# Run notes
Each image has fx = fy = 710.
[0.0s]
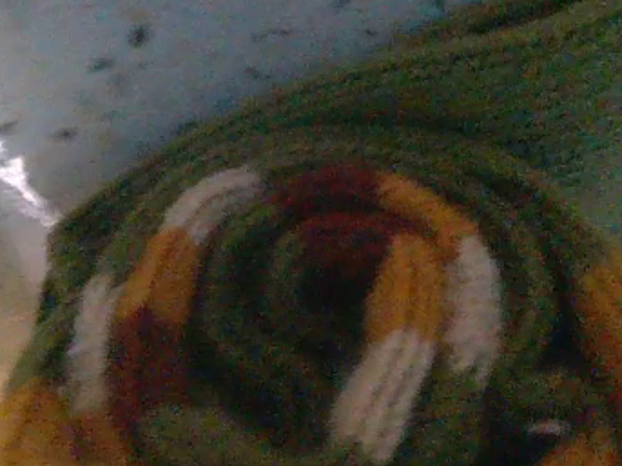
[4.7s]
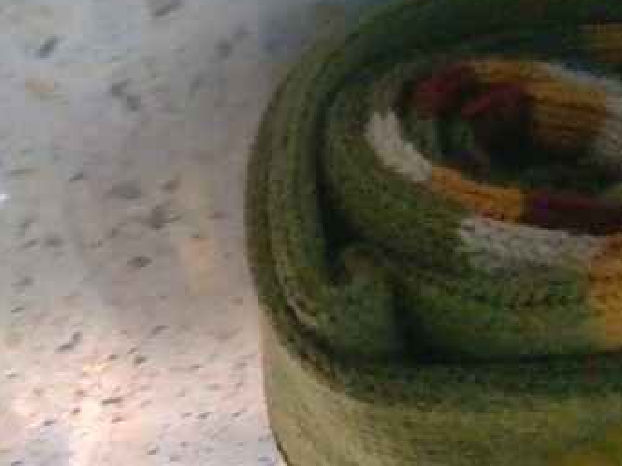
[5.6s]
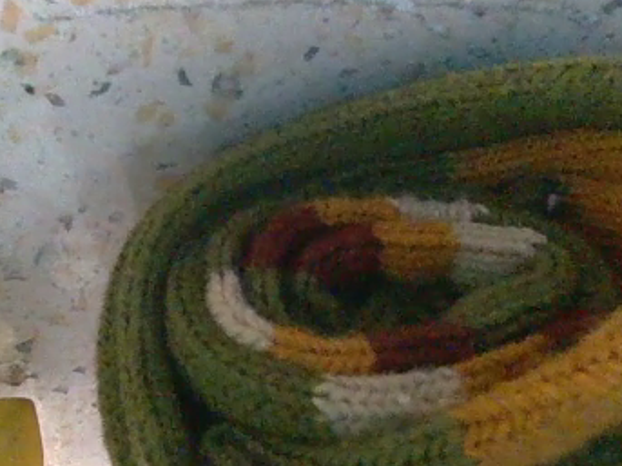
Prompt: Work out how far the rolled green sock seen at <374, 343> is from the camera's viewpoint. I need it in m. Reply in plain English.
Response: It's about 0.067 meters away.

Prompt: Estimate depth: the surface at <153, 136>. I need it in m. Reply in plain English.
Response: Around 0.077 meters.

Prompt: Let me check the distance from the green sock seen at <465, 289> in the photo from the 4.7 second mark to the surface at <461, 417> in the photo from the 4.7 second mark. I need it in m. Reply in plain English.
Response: About 0.012 meters.

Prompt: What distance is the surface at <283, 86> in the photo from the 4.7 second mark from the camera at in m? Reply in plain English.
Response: The surface at <283, 86> in the photo from the 4.7 second mark sits about 0.081 meters away.

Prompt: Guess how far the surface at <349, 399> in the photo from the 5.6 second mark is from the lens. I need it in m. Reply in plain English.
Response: Its depth is about 0.063 meters.

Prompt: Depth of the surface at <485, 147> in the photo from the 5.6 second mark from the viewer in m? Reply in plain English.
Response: It's 0.083 meters away.

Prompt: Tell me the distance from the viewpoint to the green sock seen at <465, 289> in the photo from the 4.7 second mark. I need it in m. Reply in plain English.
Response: It's roughly 0.065 meters from the lens.

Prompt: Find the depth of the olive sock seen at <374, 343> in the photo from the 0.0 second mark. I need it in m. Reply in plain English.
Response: The depth is 0.065 meters.

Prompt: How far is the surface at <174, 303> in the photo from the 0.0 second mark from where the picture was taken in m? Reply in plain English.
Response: Depth: 0.066 meters.

